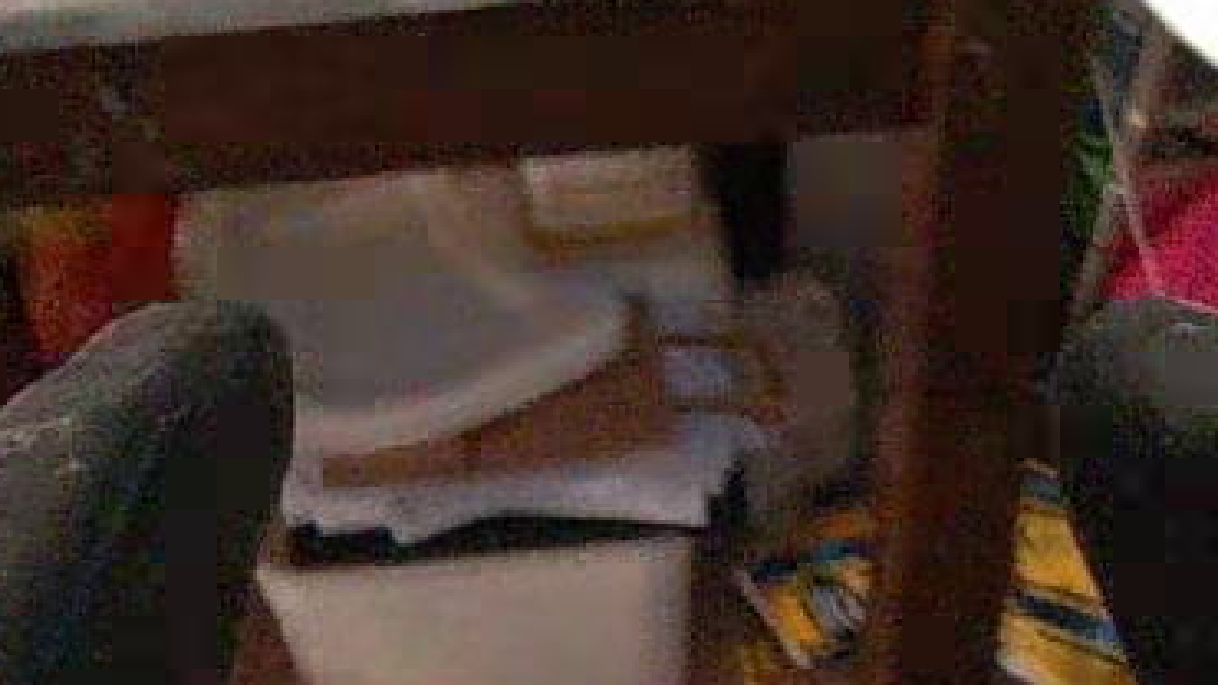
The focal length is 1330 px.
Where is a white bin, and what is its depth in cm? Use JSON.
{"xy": [567, 637], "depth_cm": 93.5}
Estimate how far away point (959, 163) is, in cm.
50.8
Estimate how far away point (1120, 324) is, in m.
0.099
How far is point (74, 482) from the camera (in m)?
0.070
